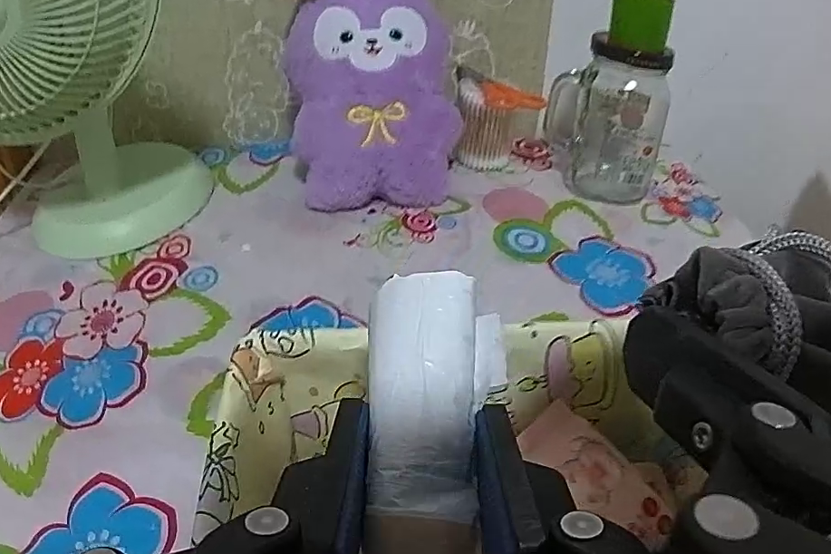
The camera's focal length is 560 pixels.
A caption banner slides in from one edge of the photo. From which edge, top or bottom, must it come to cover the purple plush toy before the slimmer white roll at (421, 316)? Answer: top
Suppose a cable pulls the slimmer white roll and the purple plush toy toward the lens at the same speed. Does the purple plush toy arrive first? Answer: no
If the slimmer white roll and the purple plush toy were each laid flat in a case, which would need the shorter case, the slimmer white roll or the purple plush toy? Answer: the slimmer white roll
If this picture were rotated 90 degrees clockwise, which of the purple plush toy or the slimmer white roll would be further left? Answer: the slimmer white roll
